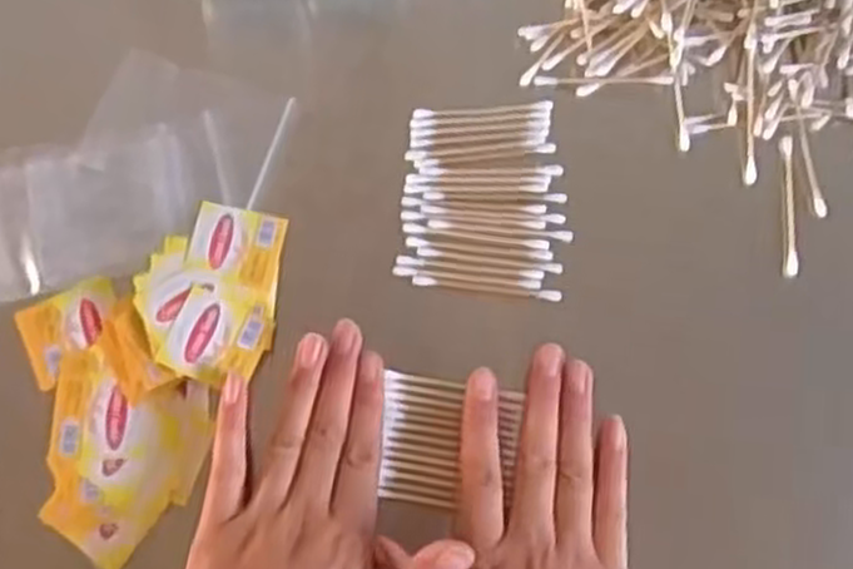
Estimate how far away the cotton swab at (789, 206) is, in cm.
50.5
